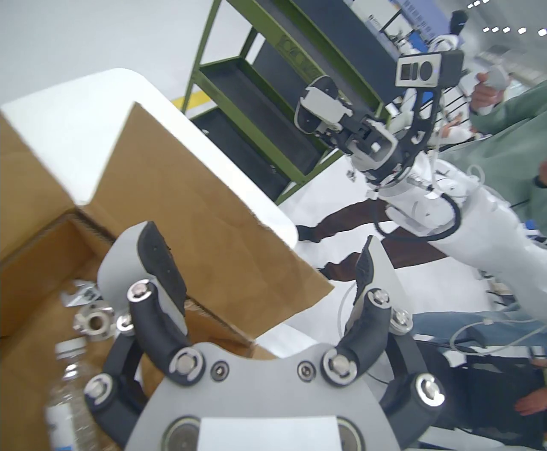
<question>Give the depth of pixel x=283, y=17 relative to the camera. Tell me briefly.</question>
<answer>Around 774 millimetres.</answer>
<question>Distance between pixel x=80, y=361 and pixel x=268, y=393 please
Tell me briefly.</question>
<answer>That's roughly 312 millimetres.</answer>
<question>please estimate depth for pixel x=211, y=402
Tell me briefly.</question>
<answer>It's 53 millimetres away.</answer>
<question>Estimate the camera's range to pixel x=124, y=42. Tell me briefly.</question>
<answer>1225 millimetres from the camera.</answer>
<question>Which is the more faraway one, pixel x=49, y=358 or pixel x=268, y=393? Tell me briefly.</question>
<answer>Pixel x=49, y=358, I'd say.</answer>
<question>Kindly provide the distance between pixel x=211, y=402 and pixel x=320, y=409. Tell me briefly.</question>
<answer>My estimate is 29 millimetres.</answer>
<question>Which one is closer up, pixel x=320, y=409 or pixel x=80, y=361? Tell me briefly.</question>
<answer>Closer: pixel x=320, y=409</answer>
<question>Estimate the distance that separates pixel x=49, y=358 and pixel x=124, y=42. Tell me briefly.</question>
<answer>Somewhere around 1828 millimetres.</answer>
